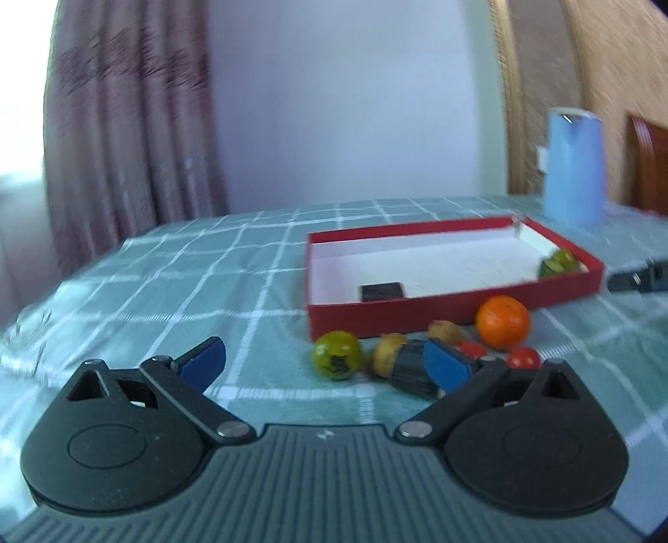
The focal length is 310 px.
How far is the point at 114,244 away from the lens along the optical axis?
2.626ft

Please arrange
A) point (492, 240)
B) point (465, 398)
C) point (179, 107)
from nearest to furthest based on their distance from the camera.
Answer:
point (465, 398) → point (492, 240) → point (179, 107)

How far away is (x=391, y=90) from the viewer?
1.030 metres

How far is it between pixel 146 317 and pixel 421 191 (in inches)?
42.63

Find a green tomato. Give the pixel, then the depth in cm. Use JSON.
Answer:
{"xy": [337, 360], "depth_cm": 18.1}

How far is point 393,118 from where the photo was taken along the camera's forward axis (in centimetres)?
107.0

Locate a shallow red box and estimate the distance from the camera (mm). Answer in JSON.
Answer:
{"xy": [455, 309], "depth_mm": 220}

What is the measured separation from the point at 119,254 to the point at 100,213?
387 mm

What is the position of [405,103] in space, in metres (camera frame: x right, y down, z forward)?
(0.300, -0.607, 1.037)

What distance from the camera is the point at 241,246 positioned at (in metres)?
0.471

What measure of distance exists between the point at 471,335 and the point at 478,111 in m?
1.082

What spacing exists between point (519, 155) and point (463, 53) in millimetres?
447

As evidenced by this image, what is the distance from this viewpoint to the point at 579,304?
0.742 ft

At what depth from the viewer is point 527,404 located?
60 mm

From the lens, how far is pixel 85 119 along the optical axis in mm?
649

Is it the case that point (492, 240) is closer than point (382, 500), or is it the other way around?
point (382, 500)

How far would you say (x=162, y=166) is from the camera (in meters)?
0.947

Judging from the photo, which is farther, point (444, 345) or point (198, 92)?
point (198, 92)

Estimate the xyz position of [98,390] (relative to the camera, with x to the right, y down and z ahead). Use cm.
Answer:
(-7.4, 4.1, 7.5)
